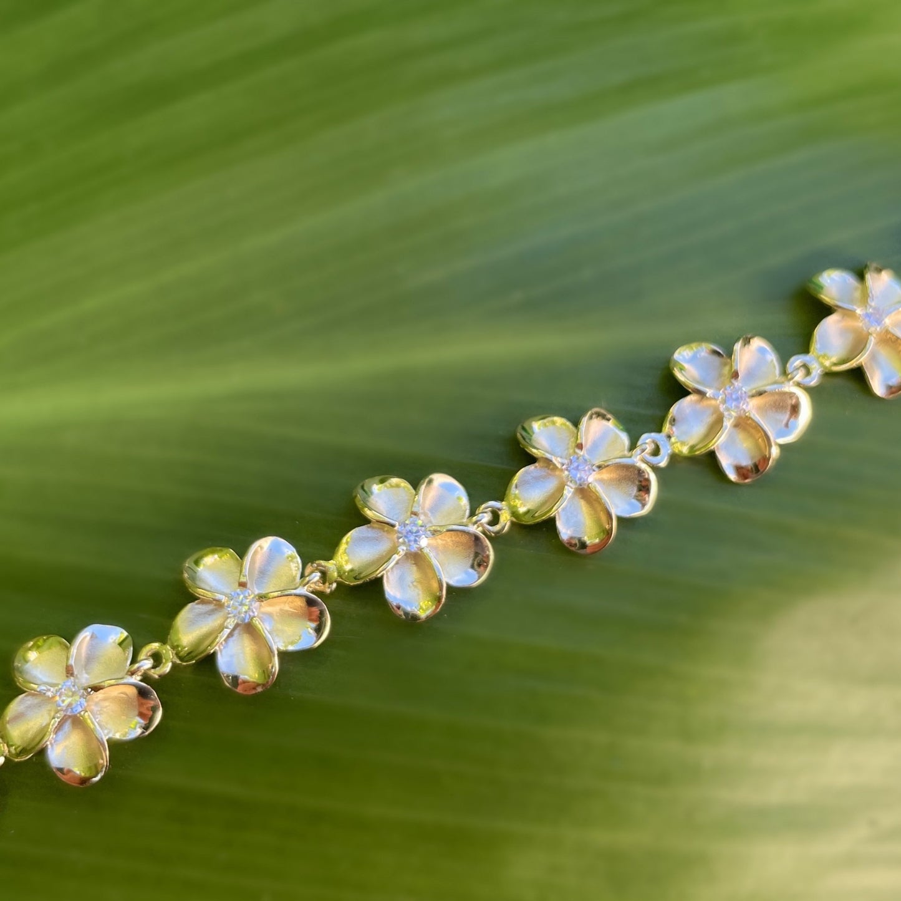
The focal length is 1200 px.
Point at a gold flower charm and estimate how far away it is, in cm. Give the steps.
Location: (413, 544)
Opposite edges: (354, 529), (489, 567)
Span in pixels = √((489 - 354)² + (567 - 529)²) = 140 px
Actual span ≈ 1.0 cm
Depth = focal length × actual span / span in pixels = 1200 × 1.0 / 140 = 8.6 cm
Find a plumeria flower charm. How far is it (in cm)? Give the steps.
Location: (248, 611)
Opposite edges: (178, 659), (302, 576)
Span in pixels = √((302 - 178)² + (659 - 576)²) = 149 px
Actual span ≈ 1.1 cm
Depth = focal length × actual span / span in pixels = 1200 × 1.1 / 149 = 8.9 cm
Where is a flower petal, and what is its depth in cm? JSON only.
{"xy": [125, 710], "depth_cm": 8.5}
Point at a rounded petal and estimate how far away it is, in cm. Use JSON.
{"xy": [414, 587], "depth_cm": 8.8}
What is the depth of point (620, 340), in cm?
9.1
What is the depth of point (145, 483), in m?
0.087
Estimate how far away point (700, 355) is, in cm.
9.1
